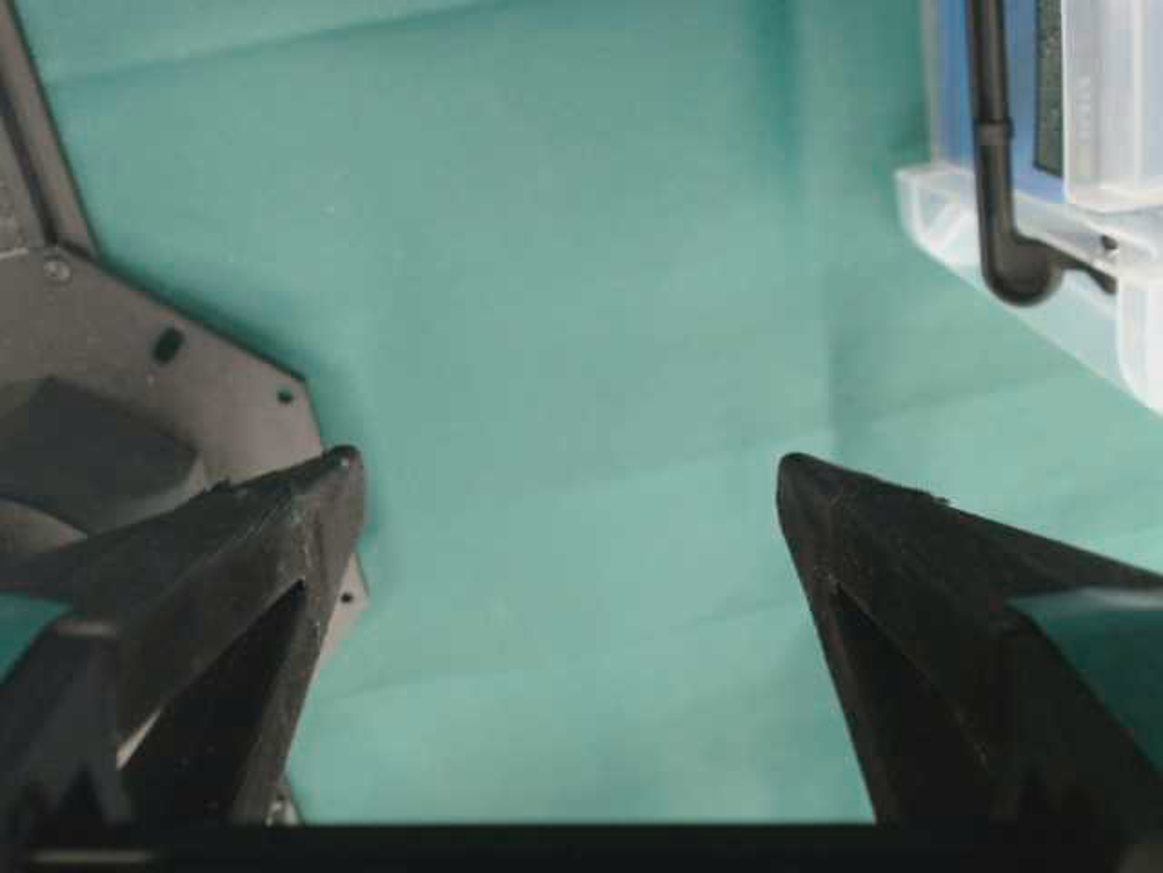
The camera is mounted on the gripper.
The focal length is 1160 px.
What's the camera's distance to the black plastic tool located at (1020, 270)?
The estimated depth of the black plastic tool located at (1020, 270) from the camera is 311 mm.

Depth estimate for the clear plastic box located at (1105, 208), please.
Relative to the camera, the clear plastic box located at (1105, 208) sits at a depth of 244 mm.

